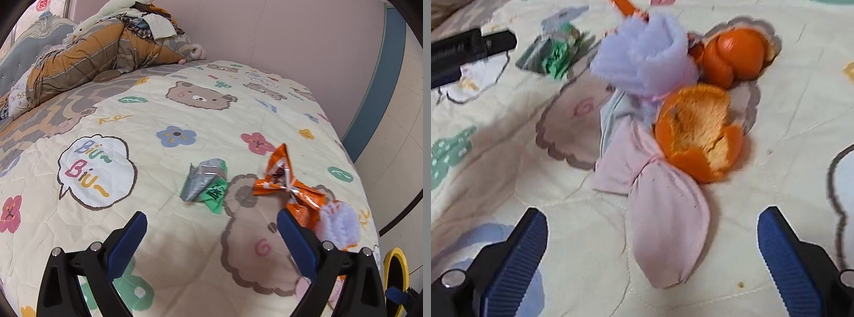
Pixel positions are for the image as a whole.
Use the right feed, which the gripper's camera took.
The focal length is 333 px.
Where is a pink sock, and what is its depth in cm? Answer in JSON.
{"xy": [661, 204], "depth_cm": 18.3}
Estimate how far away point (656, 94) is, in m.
0.23
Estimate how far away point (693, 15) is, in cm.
36.2
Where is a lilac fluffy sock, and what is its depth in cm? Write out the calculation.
Location: (646, 54)
Endpoints: (617, 90), (685, 28)
Size in pixels = sqrt((685 - 617)**2 + (90 - 28)**2) = 92 px
True size ~ 6.3 cm
Distance from the camera = focal length * true size / size in pixels = 333 * 6.3 / 92 = 22.8 cm
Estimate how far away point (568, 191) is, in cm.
24.3
